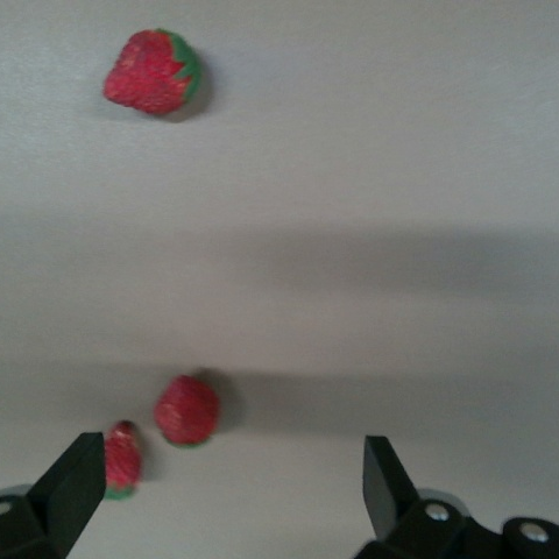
Q: Is the red strawberry at <155, 75> small enough across to fit a 2 cm opening?
A: no
